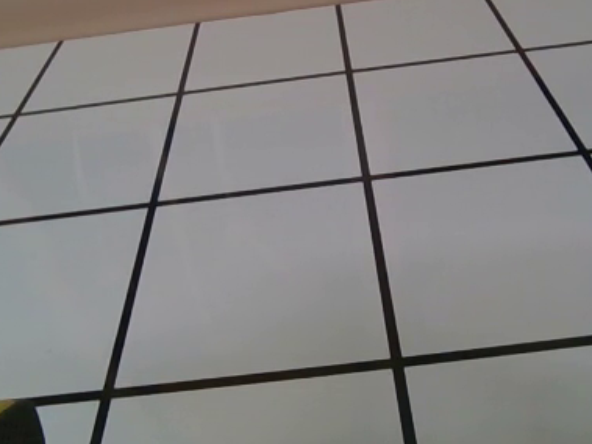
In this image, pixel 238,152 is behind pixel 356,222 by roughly 2.0 inches.
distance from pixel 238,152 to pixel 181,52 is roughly 5.0 inches
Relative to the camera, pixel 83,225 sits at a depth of 11.3 inches.
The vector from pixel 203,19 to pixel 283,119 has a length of 7.0 inches.
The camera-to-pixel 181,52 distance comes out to 16.0 inches.
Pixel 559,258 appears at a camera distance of 9.2 inches.
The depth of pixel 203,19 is 18.4 inches.
